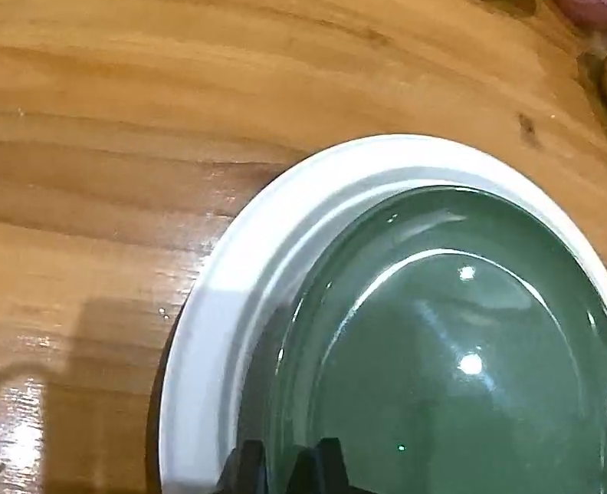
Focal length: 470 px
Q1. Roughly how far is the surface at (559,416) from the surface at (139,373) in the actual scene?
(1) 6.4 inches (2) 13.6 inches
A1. 1

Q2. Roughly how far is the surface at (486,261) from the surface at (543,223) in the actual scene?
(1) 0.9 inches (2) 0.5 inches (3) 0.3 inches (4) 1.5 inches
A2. 4

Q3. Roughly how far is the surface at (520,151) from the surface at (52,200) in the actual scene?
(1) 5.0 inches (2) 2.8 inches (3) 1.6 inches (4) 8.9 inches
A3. 4

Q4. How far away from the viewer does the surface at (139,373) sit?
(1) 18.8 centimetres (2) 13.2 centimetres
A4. 2

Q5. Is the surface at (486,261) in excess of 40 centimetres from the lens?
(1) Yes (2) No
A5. 2

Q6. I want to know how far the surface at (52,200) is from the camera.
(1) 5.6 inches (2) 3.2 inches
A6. 1

